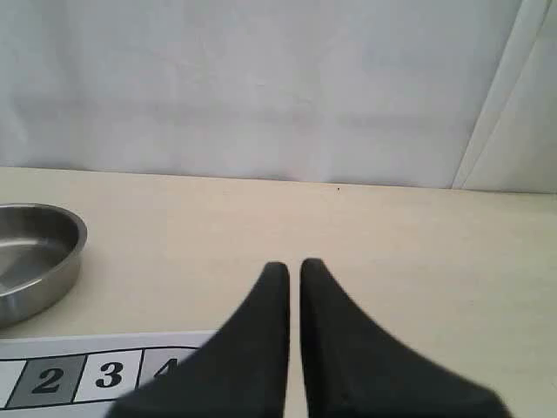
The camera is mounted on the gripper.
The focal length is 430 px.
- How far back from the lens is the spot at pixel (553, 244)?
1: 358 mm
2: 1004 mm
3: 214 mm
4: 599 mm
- 4: 599 mm
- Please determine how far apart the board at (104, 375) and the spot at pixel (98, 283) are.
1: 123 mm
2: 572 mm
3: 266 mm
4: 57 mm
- 1: 123 mm
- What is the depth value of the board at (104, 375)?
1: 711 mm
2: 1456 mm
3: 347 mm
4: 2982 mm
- 3: 347 mm
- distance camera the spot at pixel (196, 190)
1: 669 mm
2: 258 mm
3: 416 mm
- 1: 669 mm
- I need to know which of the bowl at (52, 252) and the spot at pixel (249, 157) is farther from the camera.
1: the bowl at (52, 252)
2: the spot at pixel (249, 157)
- 2: the spot at pixel (249, 157)
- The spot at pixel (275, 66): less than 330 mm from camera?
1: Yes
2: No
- 2: No
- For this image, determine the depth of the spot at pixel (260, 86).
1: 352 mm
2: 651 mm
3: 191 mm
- 2: 651 mm
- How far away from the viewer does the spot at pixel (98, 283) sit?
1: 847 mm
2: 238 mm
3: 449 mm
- 3: 449 mm
